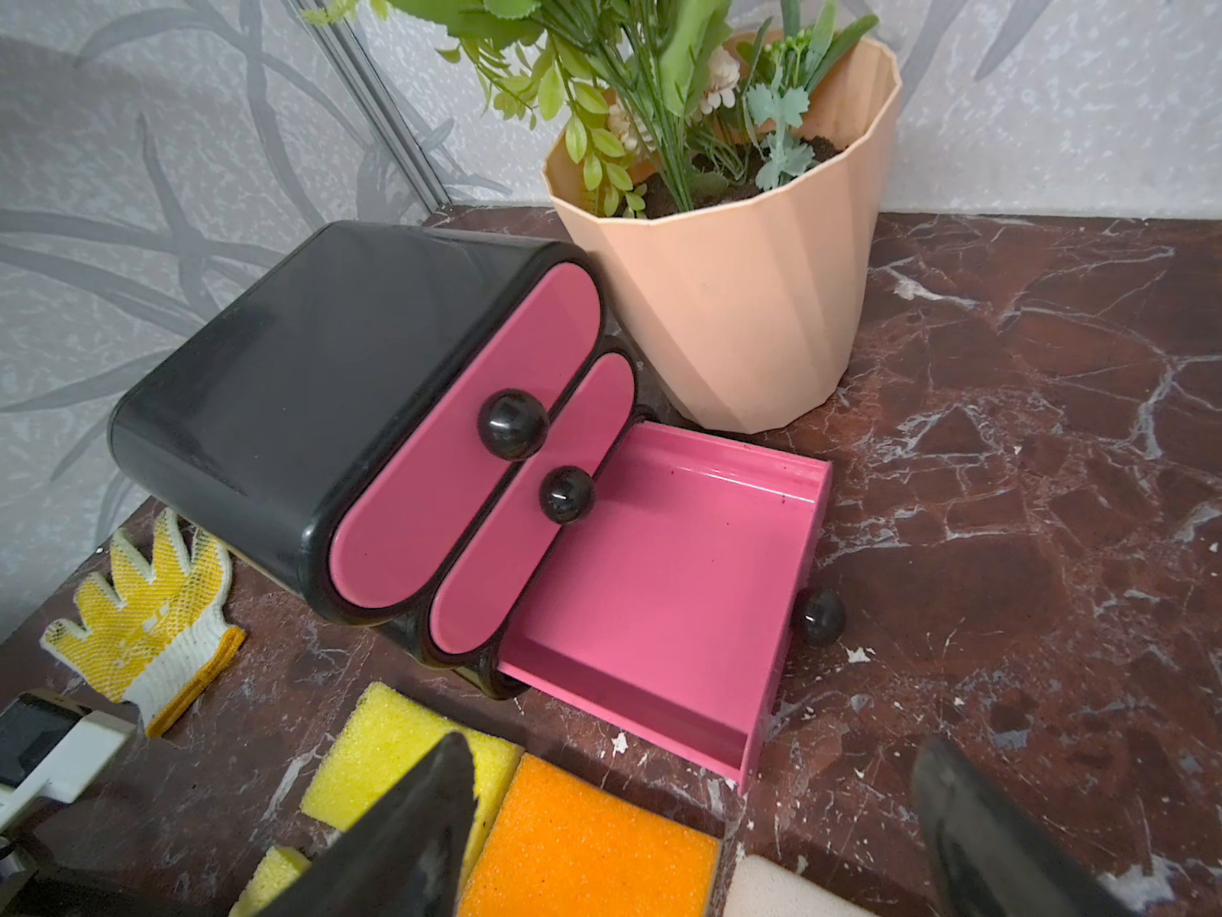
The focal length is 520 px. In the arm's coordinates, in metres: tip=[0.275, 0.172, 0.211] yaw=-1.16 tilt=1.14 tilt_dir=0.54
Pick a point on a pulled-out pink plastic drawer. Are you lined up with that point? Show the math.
Pulled-out pink plastic drawer: pixel (669, 588)
Going straight down, the gripper lands at: (795, 841)
Gap right in the picture ≈ -0.063 m
Gap up in the picture ≈ 0.121 m
Picture right, in the arm's axes = (cos(yaw), sin(yaw)) = (cos(-1.16), sin(-1.16)) = (0.399, -0.917)
Picture up, in the arm's axes = (-sin(yaw), cos(yaw)) = (0.917, 0.399)
Move = gap right · picture right + gap up · picture up = -0.063 · (0.399, -0.917) + 0.121 · (0.917, 0.399) = (0.086, 0.106) m
New position = tip + move = (0.275, 0.172) + (0.086, 0.106) = (0.361, 0.278) m
Length of the move = √(0.086² + 0.106²) = 0.136 m
Lined up (within 0.02 m)? 0.136 ≥ 0.02, so no
